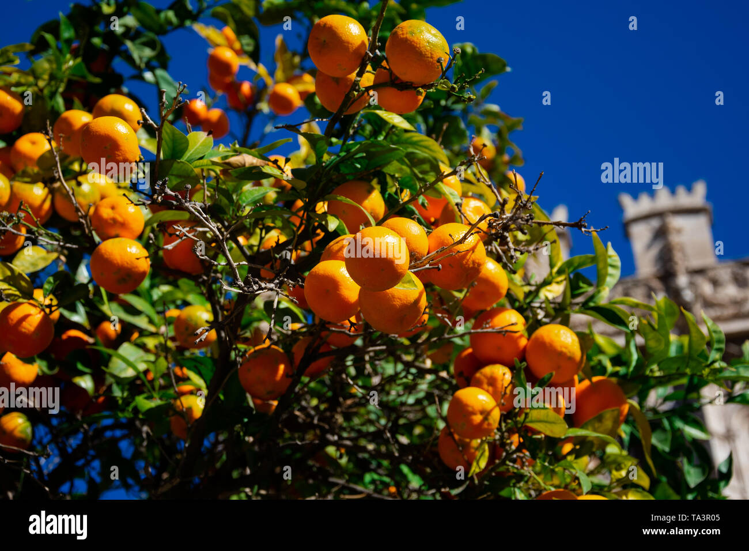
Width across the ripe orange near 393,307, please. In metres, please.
0.062
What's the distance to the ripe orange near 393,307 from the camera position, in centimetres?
88.4
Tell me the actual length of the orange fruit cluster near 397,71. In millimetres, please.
138
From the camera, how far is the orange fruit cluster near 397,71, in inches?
38.0
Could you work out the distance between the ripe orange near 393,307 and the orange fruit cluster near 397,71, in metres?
0.254
